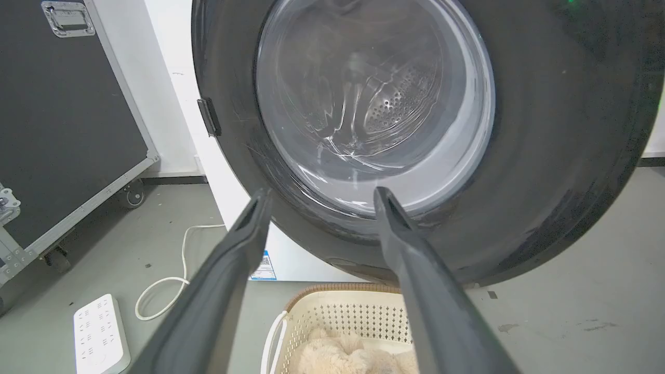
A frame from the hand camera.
Operator: Check which of pixel <167, 130> and the black wheeled case at <62, 130> is farther from the camera. Format: JSON
Robot: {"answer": "pixel <167, 130>"}
Operator: Check which of pixel <336, 339> and pixel <247, 97> is farther from the camera. Format: JSON
Robot: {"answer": "pixel <336, 339>"}
Operator: Check which of pixel <426, 203> and pixel <118, 23> is farther from the camera. Format: JSON
Robot: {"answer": "pixel <118, 23>"}
Operator: Check which of pixel <71, 223> and pixel <343, 46> is farther from the camera. Format: JSON
Robot: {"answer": "pixel <71, 223>"}
Operator: Find the distance between the black wheeled case at <62, 130> and pixel <167, 130>. I need it in mm. Format: JSON
Robot: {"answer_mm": 349}
